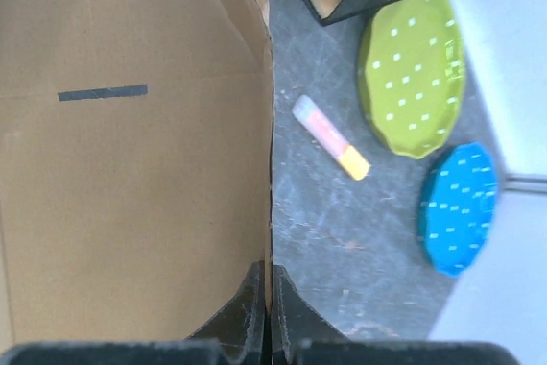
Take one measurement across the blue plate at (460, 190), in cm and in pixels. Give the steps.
Actual span ≈ 19.1 cm
Edges: (451, 276), (463, 145)
Span in pixels = √((463 - 451)² + (276 - 145)²) = 132 px
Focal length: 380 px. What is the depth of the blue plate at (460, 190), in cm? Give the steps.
Distance = focal length × actual span / span in pixels = 380 × 19.1 / 132 = 55.0 cm
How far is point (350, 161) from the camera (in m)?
0.394
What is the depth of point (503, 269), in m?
0.621
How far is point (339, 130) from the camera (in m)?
0.397
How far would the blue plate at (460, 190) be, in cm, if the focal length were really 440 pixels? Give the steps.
Distance = focal length × actual span / span in pixels = 440 × 19.1 / 132 = 63.7 cm
